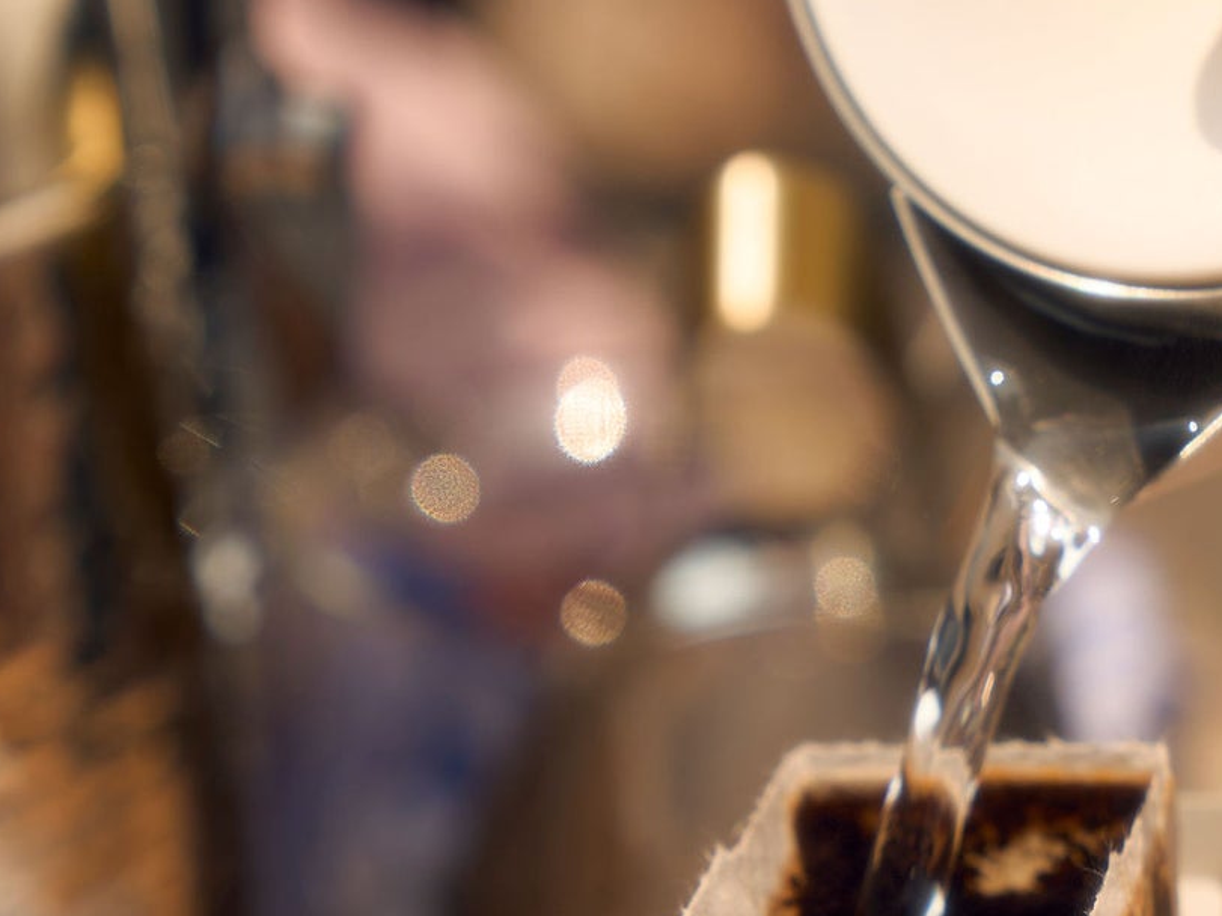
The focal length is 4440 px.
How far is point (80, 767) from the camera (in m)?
0.487
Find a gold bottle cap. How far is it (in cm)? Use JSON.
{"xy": [787, 345], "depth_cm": 55.5}
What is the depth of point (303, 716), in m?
0.594
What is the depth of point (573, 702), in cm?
56.0
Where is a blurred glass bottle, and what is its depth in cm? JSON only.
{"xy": [731, 597], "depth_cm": 55.5}
